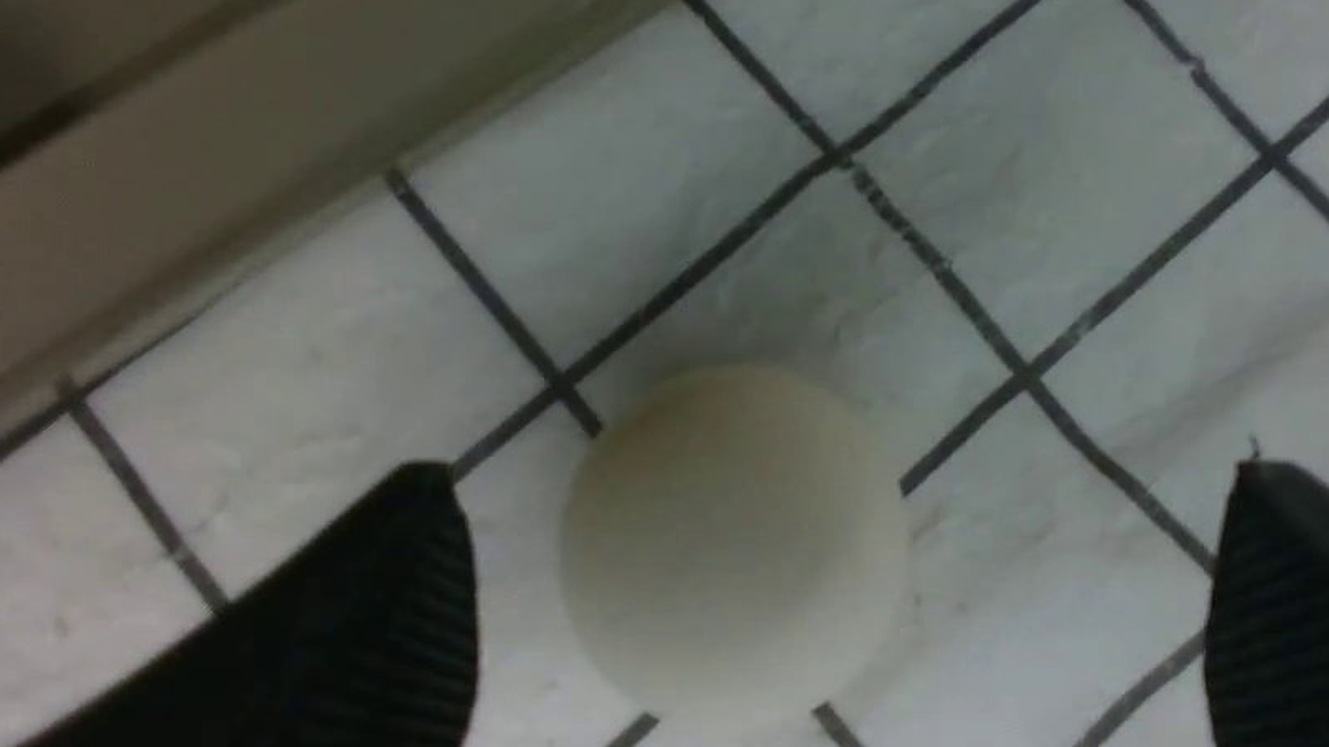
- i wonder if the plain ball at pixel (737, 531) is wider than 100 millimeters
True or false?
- False.
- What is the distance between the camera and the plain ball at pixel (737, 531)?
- 0.160 meters.
